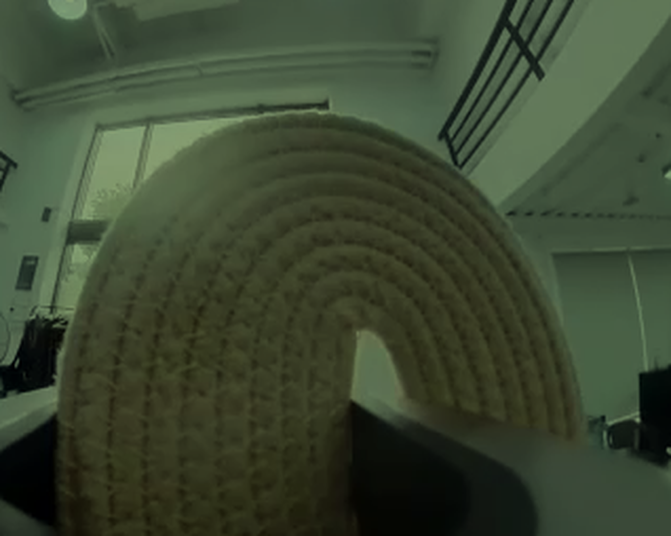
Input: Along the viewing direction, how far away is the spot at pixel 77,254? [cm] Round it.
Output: 306
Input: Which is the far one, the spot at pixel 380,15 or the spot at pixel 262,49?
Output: spot at pixel 380,15
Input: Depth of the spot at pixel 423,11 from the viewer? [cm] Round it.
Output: 324
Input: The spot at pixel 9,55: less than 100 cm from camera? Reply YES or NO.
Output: NO
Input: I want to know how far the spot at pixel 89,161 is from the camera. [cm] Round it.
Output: 338
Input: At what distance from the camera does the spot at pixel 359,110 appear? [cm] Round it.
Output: 380
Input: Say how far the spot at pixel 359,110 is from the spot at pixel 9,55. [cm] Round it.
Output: 520
